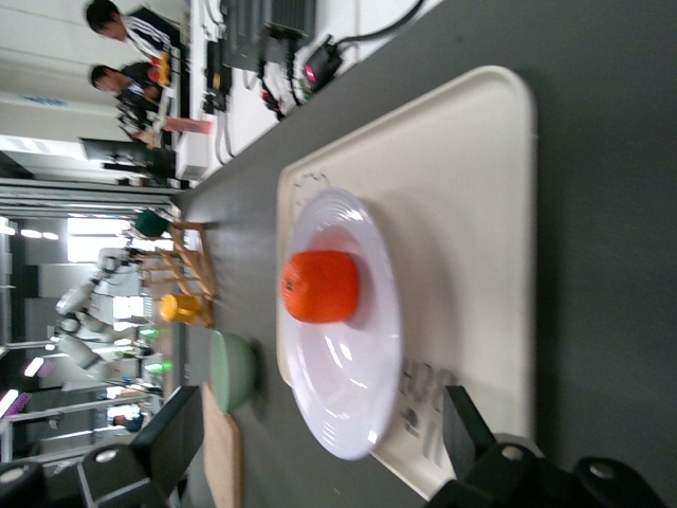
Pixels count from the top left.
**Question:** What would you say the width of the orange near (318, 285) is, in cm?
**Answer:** 6.9 cm

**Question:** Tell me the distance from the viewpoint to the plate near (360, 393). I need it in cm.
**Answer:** 35.8 cm

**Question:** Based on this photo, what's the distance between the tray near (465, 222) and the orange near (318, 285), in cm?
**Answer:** 13.6 cm

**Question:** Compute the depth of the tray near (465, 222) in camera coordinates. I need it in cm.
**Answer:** 25.3 cm

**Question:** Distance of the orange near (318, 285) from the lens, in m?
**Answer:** 0.339 m

